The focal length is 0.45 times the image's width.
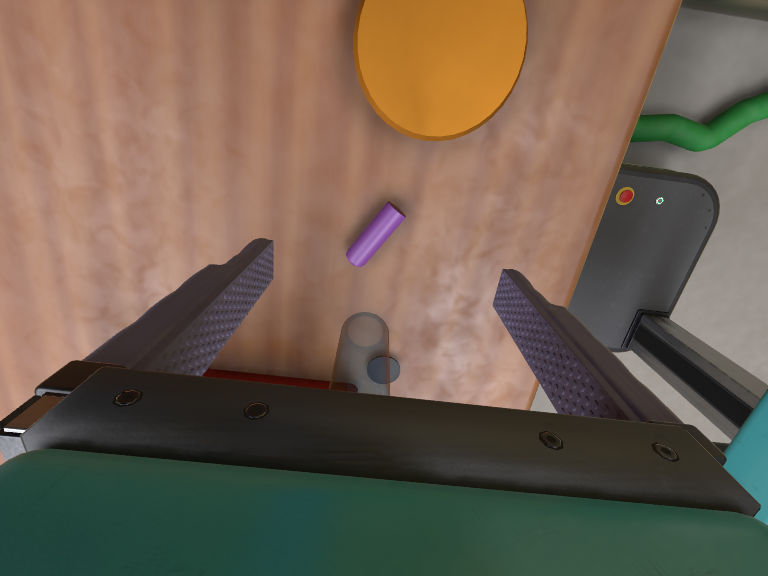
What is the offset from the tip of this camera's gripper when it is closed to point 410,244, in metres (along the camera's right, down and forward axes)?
(0.028, -0.041, 0.205)

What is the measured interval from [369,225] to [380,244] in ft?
0.08

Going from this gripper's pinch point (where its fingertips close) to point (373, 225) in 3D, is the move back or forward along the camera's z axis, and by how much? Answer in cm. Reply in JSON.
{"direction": "forward", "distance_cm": 17.4}

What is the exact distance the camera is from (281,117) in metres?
0.36

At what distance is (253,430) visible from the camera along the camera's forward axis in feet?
0.21

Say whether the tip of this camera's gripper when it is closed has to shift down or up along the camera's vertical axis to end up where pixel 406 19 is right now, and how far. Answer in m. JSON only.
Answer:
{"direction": "up", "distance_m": 0.191}

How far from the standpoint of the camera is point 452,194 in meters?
0.39

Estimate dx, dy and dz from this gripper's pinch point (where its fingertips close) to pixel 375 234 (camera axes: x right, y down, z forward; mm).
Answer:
(-11, -48, 174)

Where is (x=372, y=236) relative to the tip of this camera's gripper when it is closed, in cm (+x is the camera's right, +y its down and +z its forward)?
(-1.4, -4.6, 17.5)

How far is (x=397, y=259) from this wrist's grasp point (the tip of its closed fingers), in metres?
0.21

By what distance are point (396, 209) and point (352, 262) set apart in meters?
0.07

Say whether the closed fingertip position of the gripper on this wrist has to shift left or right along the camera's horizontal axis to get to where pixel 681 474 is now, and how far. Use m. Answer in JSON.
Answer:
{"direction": "right", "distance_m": 0.055}

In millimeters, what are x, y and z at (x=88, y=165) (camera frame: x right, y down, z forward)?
(-309, -128, 379)

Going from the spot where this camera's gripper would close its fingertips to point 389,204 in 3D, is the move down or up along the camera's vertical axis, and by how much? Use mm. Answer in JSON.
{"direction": "up", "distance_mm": 78}

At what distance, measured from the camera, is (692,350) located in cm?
92.1

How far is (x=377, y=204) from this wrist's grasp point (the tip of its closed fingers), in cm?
20.4

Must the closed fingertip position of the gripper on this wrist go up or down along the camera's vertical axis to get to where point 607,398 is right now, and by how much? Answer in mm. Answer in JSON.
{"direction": "down", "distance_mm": 41}

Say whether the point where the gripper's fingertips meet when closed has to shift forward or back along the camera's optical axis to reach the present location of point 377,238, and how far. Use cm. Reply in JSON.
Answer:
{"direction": "forward", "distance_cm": 17.6}

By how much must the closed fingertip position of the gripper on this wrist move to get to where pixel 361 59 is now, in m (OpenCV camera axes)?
(-0.019, -0.168, 0.072)

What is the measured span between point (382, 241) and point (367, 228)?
0.02m
